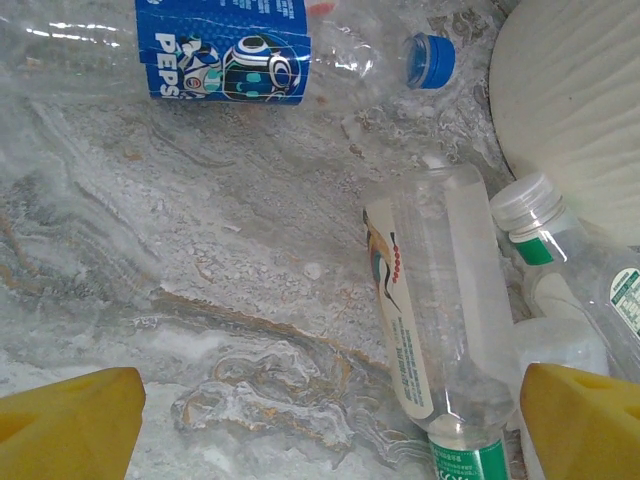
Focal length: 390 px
Input: With 40 cm more along my pointing direction, would I still be short of the whitish cap located at (526, 201)? Write 1 for yes and 0 for no.
Output: 0
Input: Determine the left-right offset of the whitish cap located at (526, 201) from the fingertips. Reply in plain English.
Output: 12.2 cm to the right.
